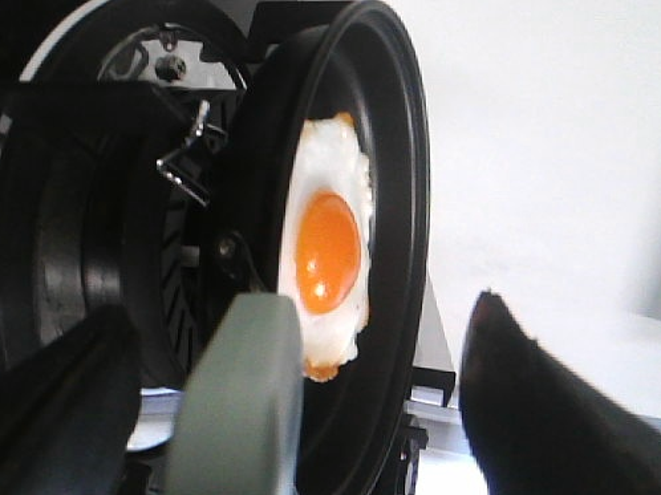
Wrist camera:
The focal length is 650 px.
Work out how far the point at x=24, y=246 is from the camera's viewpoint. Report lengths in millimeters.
172mm.
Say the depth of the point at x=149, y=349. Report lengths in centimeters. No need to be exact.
20cm.
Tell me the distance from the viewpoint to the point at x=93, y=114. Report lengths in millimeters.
146mm.
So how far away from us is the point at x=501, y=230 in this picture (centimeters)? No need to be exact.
71cm.
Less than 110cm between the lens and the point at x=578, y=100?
Yes.
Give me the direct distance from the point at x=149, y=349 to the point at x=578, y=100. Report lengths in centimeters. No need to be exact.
43cm.
